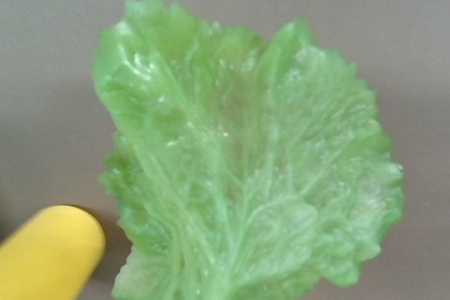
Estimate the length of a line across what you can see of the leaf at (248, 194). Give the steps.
Physical span ≈ 10.9 cm
Edges: (97, 52), (346, 286)
Apparent span = √((346 − 97)² + (286 − 52)²) = 342 px
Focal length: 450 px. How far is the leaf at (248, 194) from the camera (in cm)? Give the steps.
Depth = focal length × physical span / apparent span = 450 × 10.9 / 342 = 14.3 cm
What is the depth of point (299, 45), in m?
0.142
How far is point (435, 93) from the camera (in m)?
0.262
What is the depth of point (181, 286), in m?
0.140
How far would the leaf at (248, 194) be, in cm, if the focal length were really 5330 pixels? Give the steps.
Depth = focal length × physical span / apparent span = 5330 × 10.9 / 342 = 169.9 cm
